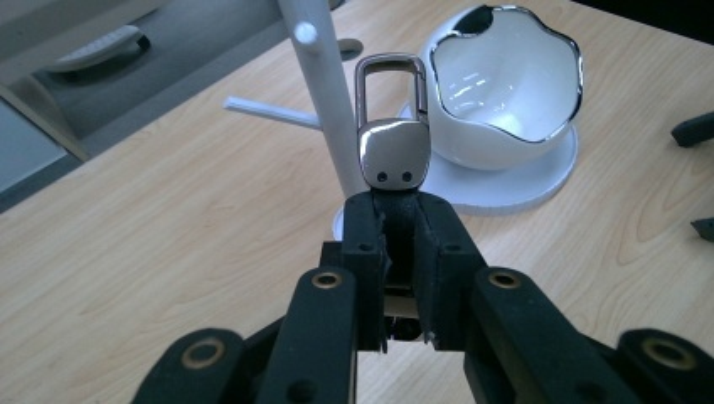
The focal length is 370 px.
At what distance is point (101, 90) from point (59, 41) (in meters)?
0.439

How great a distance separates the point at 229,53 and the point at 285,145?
4.396 feet

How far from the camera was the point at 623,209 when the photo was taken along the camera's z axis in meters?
0.300

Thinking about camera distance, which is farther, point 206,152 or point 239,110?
point 206,152

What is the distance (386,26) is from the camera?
48.8 centimetres

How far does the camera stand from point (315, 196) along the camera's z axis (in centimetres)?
34.9

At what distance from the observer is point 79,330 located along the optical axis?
30.6cm

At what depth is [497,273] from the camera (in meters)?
0.074

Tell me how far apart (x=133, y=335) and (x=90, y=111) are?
1.505 m

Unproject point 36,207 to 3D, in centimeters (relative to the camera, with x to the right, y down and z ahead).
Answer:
(-34.7, 0.6, 39.2)

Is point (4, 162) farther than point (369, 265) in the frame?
Yes

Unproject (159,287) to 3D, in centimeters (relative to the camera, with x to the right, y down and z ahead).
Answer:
(-17.4, 7.4, 31.9)

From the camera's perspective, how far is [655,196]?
302 mm

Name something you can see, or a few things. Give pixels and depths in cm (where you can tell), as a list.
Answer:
- short side peg [263, 110]: 18.9 cm
- white peg stand [324, 108]: 19.2 cm
- silver metal key clip [391, 152]

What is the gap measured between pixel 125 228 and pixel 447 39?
343 millimetres

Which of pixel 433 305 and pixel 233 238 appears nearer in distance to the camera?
pixel 433 305

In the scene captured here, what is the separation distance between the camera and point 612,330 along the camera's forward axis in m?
0.252

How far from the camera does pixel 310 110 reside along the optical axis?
41.5 centimetres
